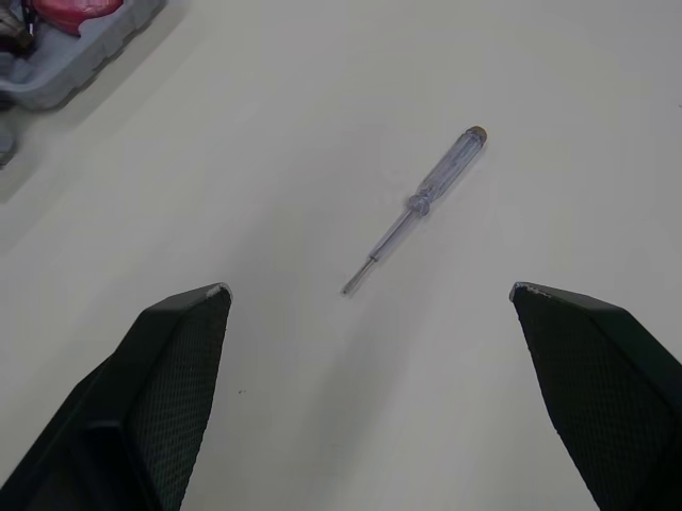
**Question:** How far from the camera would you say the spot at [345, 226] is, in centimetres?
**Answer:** The spot at [345, 226] sits about 22.6cm away.

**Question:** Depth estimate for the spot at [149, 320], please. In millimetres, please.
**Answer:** The depth is 72mm.

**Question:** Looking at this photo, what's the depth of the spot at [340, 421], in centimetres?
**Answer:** I'd estimate 19.3cm.

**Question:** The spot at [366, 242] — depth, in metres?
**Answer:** Its depth is about 0.224m.

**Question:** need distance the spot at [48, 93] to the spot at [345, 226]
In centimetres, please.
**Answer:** 17.0cm or so.

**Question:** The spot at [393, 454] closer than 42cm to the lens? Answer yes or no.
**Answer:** Yes

